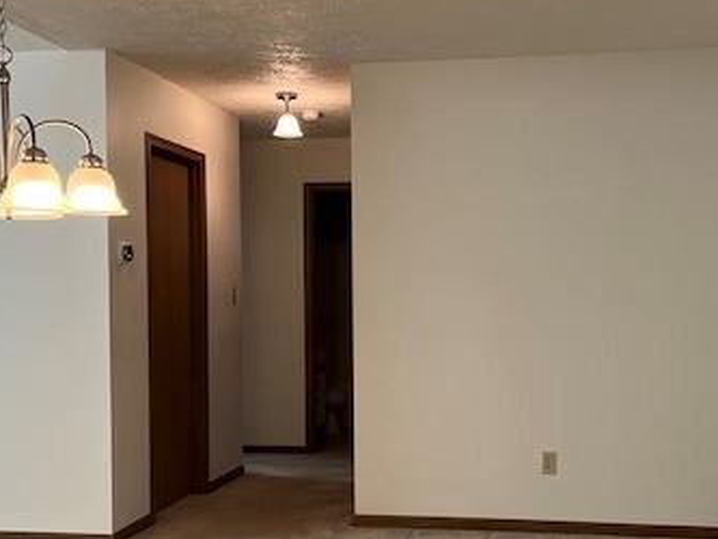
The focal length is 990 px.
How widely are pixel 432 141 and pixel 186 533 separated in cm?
238

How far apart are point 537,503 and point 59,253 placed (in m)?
2.69

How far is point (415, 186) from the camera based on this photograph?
514 cm

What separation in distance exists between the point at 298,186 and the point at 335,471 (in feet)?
7.35

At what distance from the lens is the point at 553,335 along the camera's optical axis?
4961 mm

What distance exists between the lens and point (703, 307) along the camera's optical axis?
15.8 feet

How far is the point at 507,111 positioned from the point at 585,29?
2.30 feet

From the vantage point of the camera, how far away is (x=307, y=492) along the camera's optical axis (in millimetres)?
6066

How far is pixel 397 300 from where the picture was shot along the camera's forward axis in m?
5.14

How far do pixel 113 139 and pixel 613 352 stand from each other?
2681mm

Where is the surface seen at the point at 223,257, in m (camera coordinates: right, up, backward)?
(-0.88, 0.07, -6.45)

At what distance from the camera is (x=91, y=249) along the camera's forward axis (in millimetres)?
4867

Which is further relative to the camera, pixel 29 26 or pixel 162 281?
pixel 162 281

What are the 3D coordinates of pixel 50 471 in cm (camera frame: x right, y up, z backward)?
(-152, -99, -488)

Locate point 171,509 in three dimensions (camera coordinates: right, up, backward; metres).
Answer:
(-1.06, -1.37, -5.59)

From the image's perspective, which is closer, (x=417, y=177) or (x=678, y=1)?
(x=678, y=1)

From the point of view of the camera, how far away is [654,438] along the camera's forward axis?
484cm

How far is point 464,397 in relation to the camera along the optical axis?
5.05 metres

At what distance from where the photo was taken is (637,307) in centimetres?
488

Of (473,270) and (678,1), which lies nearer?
(678,1)

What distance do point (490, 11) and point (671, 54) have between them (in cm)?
123
